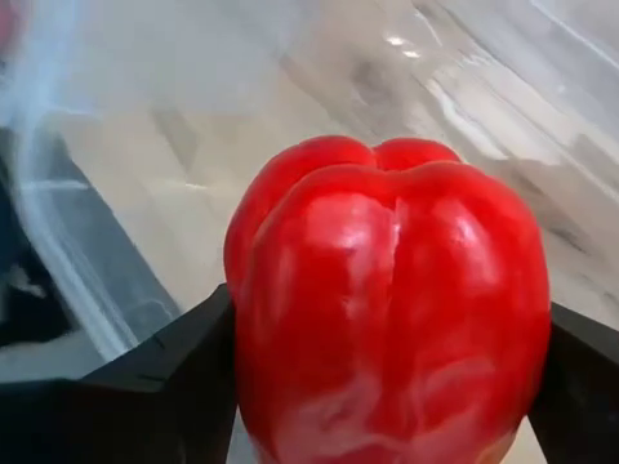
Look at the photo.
How much distance separates the camera from the red bell pepper @ 390,303, in cm? Format: JSON
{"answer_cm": 7}

Guess how far the surface at 152,130 is from the lens. Answer in cm. Format: JSON
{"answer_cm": 36}

Which is at less depth: the surface at 445,102 or the surface at 436,264? Format: JSON
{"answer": "surface at 436,264"}

Does the surface at 301,360 appear deeper in the image than the surface at 172,148? Format: JSON
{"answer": false}

